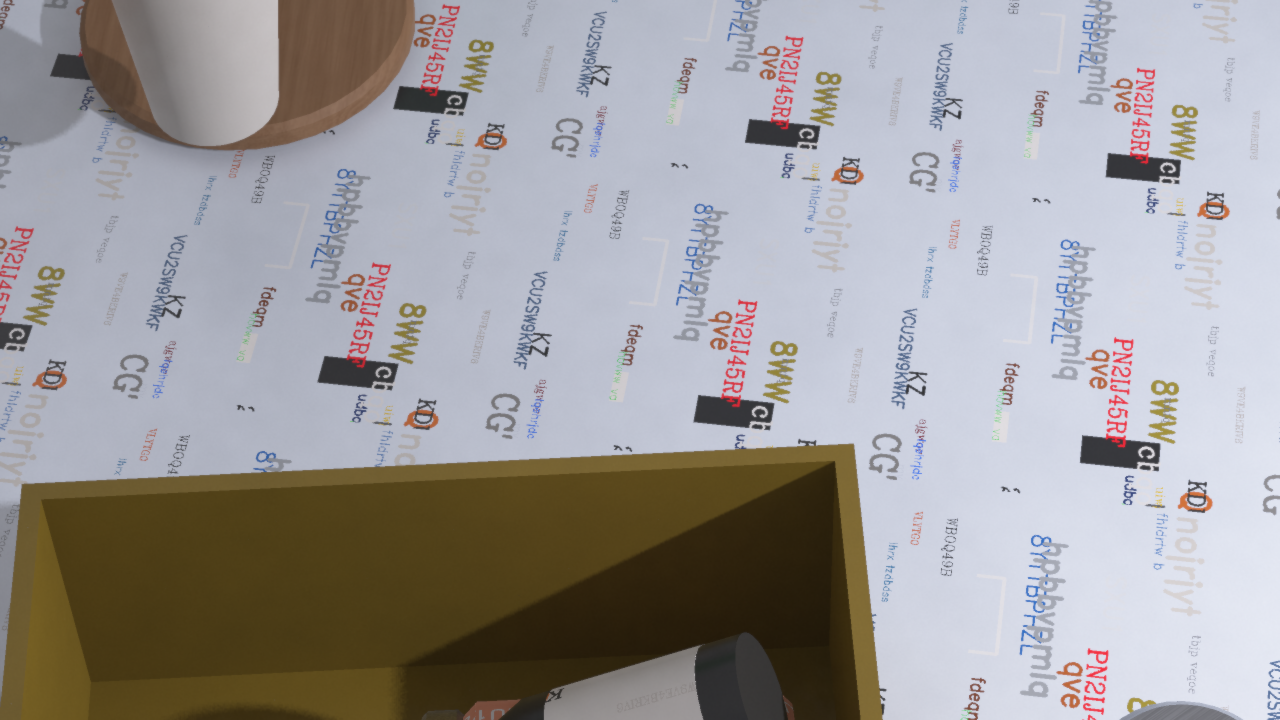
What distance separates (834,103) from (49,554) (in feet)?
1.449

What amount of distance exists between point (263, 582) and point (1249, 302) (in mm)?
438

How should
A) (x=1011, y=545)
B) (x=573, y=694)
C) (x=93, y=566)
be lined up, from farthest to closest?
(x=1011, y=545) > (x=93, y=566) > (x=573, y=694)

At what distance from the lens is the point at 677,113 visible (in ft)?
4.836

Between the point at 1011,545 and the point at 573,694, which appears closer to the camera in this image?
the point at 573,694

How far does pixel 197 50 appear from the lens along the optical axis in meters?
1.341

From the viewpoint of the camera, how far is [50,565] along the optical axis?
47.60 inches

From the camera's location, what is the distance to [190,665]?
1280 millimetres

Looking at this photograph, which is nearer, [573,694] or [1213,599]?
[573,694]

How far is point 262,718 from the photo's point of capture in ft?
4.179

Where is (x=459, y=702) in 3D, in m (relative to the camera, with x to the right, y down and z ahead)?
(-0.069, 0.131, 1.276)

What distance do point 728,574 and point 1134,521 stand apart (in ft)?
0.595

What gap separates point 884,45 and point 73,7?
0.371m

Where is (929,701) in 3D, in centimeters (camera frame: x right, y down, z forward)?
(11.1, 13.0, 127.4)

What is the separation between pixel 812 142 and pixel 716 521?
0.943ft

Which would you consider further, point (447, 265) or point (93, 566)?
point (447, 265)

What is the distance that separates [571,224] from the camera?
1434 mm

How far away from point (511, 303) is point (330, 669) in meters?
0.198

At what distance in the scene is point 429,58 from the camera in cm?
150.0

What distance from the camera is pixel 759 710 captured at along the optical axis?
112.7cm

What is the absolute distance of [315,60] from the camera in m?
1.481

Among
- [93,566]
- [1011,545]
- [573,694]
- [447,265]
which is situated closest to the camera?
[573,694]

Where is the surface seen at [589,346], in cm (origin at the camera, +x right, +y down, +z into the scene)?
(-2.1, -0.6, 139.0)
